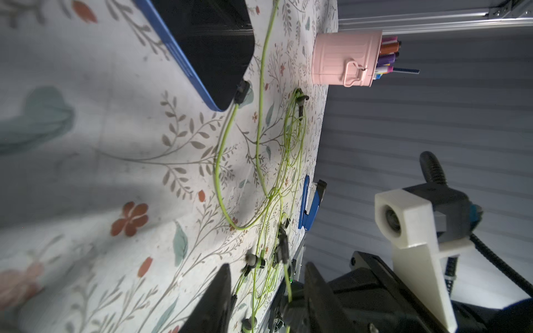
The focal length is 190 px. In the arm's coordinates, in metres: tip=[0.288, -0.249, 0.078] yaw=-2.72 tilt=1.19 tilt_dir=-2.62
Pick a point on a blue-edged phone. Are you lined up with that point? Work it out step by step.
Blue-edged phone: at (204, 30)
Spot straight below the gripper: (175, 238)
Gap right in the image ≈ 0.034 m
Gap up in the image ≈ 0.108 m
Image right, in the arm's axes = (cos(yaw), sin(yaw)) = (cos(-2.72), sin(-2.72)) = (-0.912, -0.409)
Image up, in the arm's axes = (-sin(yaw), cos(yaw)) = (0.409, -0.912)
Move = gap right × image right + gap up × image up = 0.034 × (-0.912, -0.409) + 0.108 × (0.409, -0.912) = (0.013, -0.112) m
Goal = tip + move = (0.288, -0.249) + (0.013, -0.112) = (0.301, -0.361) m
Length of the move = √(0.013² + (-0.112)²) = 0.113 m
Lined up (within 0.02 m)? 0.113 ≥ 0.02, so no
